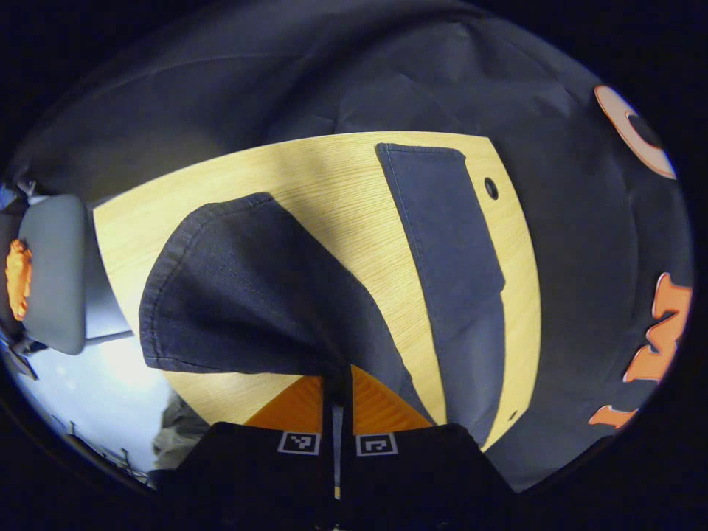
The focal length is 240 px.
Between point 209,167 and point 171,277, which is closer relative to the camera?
point 171,277

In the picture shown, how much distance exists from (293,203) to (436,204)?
22.7 cm

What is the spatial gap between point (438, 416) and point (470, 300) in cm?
27.8

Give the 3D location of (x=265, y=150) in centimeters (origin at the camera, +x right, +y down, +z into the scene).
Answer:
(-10.1, -15.4, 23.3)

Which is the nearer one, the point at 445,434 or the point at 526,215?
the point at 445,434

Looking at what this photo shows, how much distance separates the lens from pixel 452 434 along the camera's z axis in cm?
6.1

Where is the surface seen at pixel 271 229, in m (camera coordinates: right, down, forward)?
(-0.084, -0.042, 0.228)

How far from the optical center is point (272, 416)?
0.259 ft

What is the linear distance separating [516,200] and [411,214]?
480 millimetres

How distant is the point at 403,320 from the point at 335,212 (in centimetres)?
18.9

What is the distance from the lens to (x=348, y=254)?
0.28 m

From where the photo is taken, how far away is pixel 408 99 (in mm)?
544

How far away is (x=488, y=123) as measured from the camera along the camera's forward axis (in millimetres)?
480

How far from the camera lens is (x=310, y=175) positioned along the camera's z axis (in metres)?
0.26

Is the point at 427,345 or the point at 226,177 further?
the point at 427,345

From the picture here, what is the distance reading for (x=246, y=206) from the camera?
0.710ft

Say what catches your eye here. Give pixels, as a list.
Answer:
- grey chair [52, 273]

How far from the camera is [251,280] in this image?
0.651 ft
